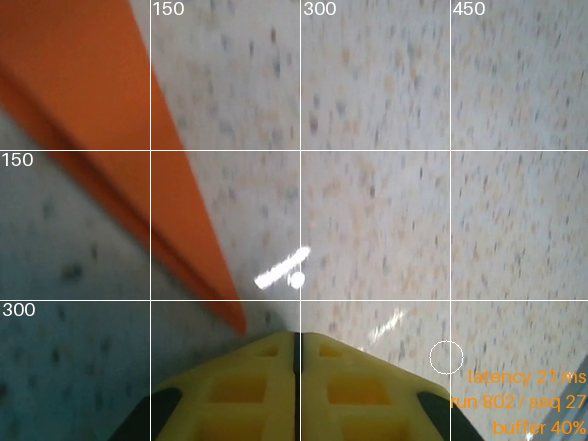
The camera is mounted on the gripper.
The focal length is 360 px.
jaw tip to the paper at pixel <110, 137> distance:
6.7 centimeters.
